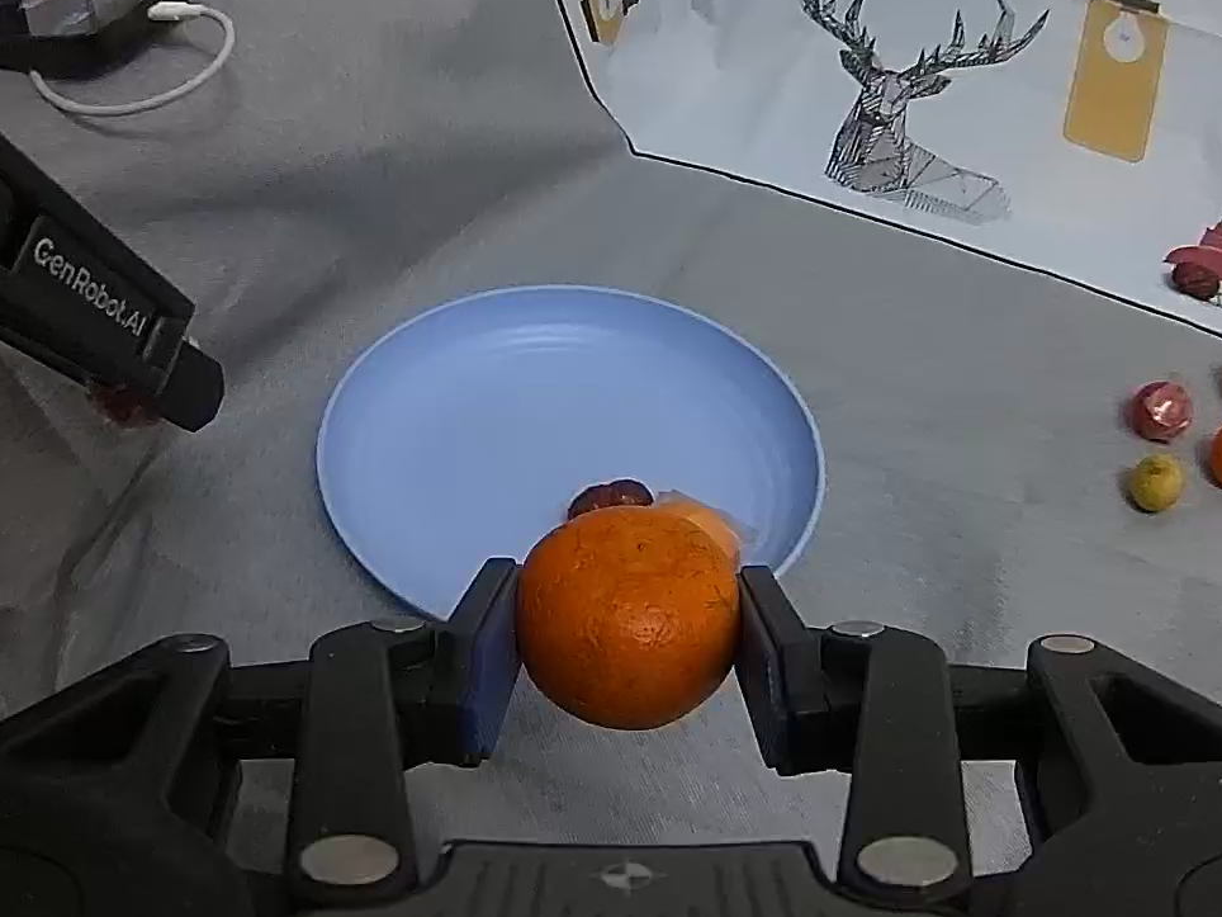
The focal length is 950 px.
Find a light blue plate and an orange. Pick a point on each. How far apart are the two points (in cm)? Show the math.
Light blue plate: at (459, 438), depth ≈ 39.3 cm
Orange: at (628, 599), depth ≈ 12.3 cm
Offset across the image ≈ 7.3 cm
Depth offset = 39.3 − 12.3 = 27.0 cm
Distance = √(offset across the image² + depth offset²) = √(7.3² + 27.0²) = 28.0 cm
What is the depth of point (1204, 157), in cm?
55.7
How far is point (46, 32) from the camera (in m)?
0.30
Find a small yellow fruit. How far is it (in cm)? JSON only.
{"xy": [1156, 478], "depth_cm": 38.7}
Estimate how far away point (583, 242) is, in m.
0.52
